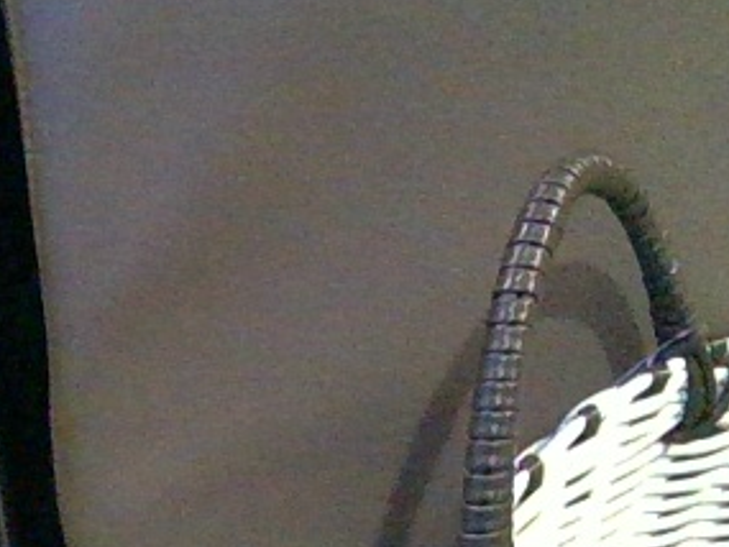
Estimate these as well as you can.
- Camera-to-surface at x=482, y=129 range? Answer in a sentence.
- The depth of the surface at x=482, y=129 is 32.6cm.
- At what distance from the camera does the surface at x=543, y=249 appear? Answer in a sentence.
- The range from the camera to the surface at x=543, y=249 is 24.2cm.
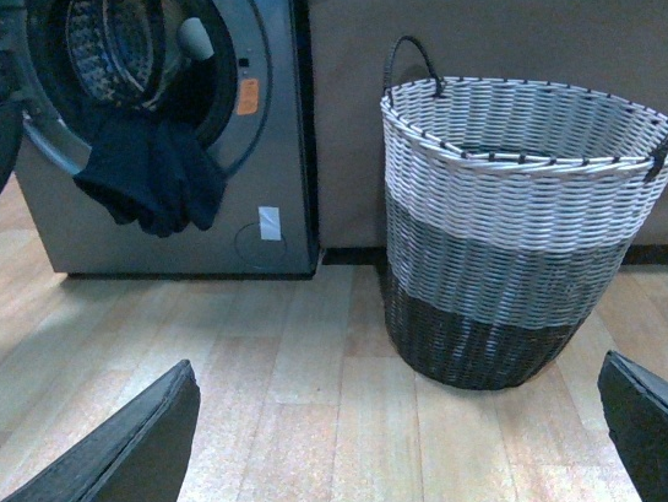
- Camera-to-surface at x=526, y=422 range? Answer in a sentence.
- The depth of the surface at x=526, y=422 is 76.4cm.
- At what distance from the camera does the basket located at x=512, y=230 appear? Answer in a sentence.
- The range from the camera to the basket located at x=512, y=230 is 63.3cm.
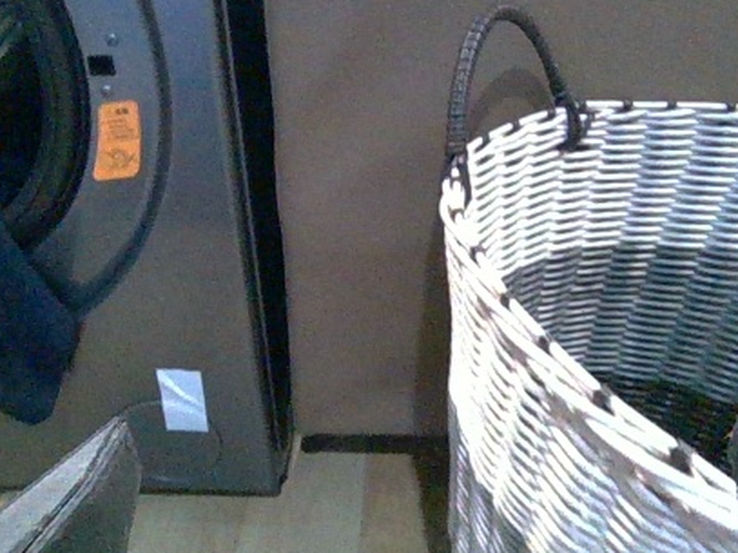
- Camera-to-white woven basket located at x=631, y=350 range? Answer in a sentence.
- The depth of the white woven basket located at x=631, y=350 is 61.2cm.
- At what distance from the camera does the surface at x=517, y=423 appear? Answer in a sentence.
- The range from the camera to the surface at x=517, y=423 is 31.2cm.
